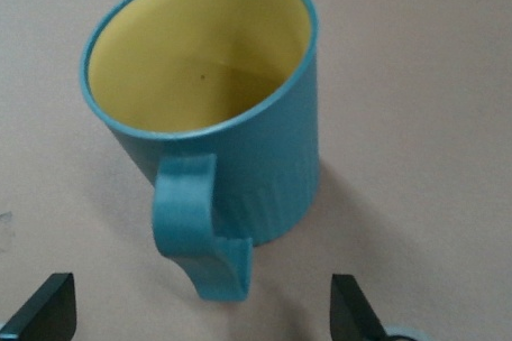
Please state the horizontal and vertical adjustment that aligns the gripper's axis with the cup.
0.4 cm left; 8.7 cm up
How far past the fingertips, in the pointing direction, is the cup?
3.7 cm
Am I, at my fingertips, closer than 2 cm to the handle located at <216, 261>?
no
